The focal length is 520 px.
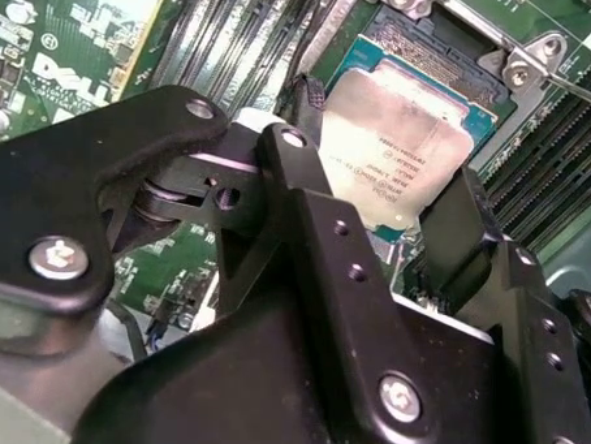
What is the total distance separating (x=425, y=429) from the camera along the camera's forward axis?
63 millimetres

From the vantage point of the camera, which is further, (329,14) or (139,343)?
(139,343)

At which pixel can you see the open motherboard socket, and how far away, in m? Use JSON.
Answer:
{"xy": [385, 37], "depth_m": 0.158}

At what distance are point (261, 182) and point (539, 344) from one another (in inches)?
2.44

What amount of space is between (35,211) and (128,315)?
168 millimetres

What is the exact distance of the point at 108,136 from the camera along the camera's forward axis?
0.089 metres

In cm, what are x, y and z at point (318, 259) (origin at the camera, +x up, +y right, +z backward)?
(-0.6, 0.4, -8.0)

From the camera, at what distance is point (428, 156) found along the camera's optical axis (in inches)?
5.84

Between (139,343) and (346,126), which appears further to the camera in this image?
(139,343)

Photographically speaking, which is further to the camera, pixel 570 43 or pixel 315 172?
pixel 570 43

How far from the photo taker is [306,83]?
14.2 cm

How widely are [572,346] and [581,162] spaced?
0.356 feet

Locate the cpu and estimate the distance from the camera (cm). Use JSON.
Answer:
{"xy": [398, 151], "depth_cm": 14.8}

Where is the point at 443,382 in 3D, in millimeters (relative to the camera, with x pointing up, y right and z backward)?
(-25, 23, -80)

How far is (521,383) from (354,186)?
3.39 inches

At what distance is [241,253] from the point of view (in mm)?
114

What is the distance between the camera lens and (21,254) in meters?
0.064

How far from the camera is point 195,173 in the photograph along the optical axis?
10.5 cm

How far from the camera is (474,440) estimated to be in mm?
73
